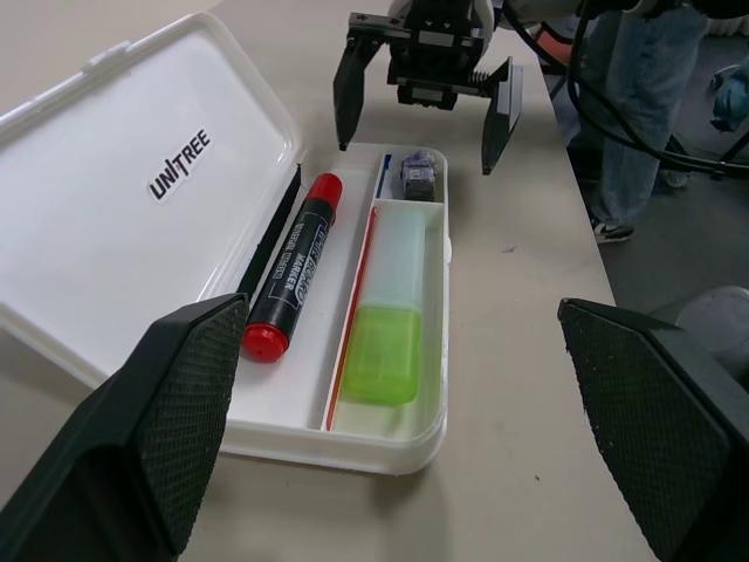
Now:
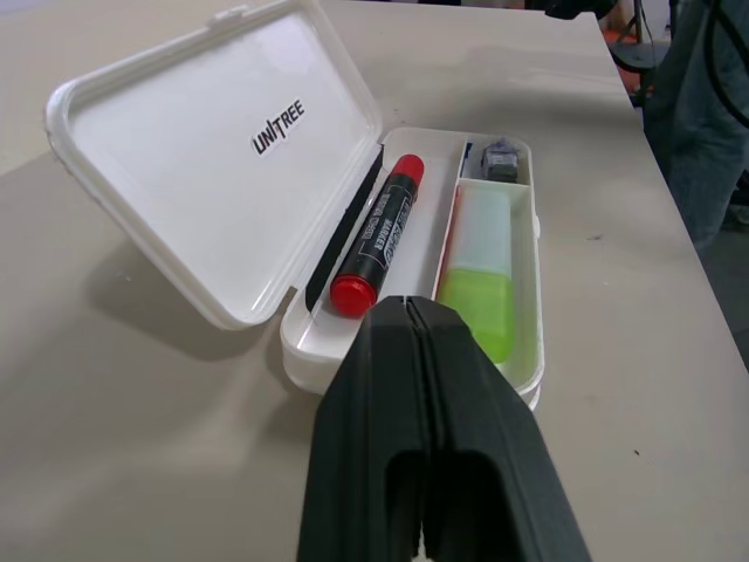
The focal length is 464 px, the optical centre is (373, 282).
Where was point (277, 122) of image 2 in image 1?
[178, 159]
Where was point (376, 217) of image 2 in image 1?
[288, 251]
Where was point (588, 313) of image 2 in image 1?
[498, 335]
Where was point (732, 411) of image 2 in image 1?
hidden
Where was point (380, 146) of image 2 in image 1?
[297, 166]
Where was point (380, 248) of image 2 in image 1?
[291, 288]
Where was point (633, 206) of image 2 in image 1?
[547, 215]
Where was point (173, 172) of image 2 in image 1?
[57, 238]
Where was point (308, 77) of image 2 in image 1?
[211, 102]
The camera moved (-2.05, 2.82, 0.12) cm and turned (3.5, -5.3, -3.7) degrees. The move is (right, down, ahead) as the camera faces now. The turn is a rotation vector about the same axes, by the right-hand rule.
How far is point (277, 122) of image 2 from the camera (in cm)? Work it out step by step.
Match in image 1: (178, 159)
Lens distortion: small
Without the rotation = (178, 159) rotated by (-3.5, 5.3, 3.7) degrees = (236, 182)
Disparity in y = 182 - 122 = 60 px
Pixels from centre = 182 - 282 = -100 px
Depth = (focal length * move down - pixels from centre * move ahead) / disparity = (464 * 2.82 - (-100) * 0.12) / 60 = (1308.48 - (-12)) / 60 = 1320.48 / 60 = 22.0 cm
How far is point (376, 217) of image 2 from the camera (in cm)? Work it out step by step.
Match in image 1: (288, 251)
Lens distortion: small
Without the rotation = (288, 251) rotated by (-3.5, 5.3, 3.7) degrees = (333, 276)
Disparity in y = 276 - 217 = 59 px
Pixels from centre = 276 - 282 = -6 px
Depth = (focal length * move down - pixels from centre * move ahead) / disparity = (464 * 2.82 - (-6) * 0.12) / 59 = (1308.48 - (-0.72)) / 59 = 1309.2 / 59 = 22.2 cm
